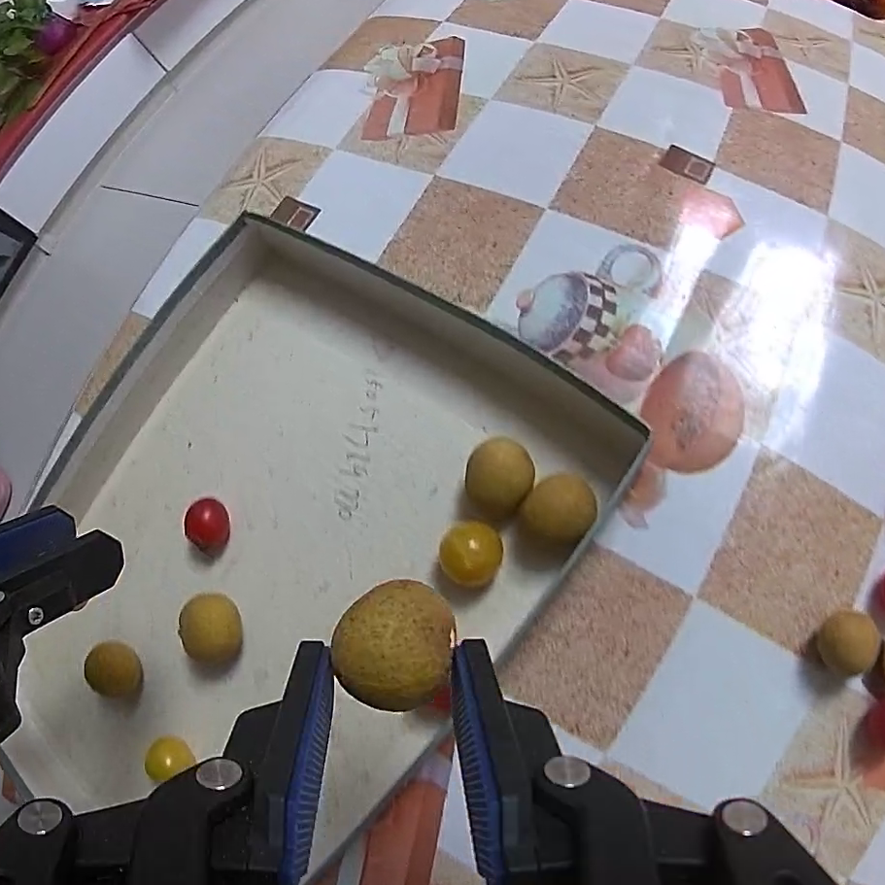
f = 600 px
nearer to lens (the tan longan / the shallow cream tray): the tan longan
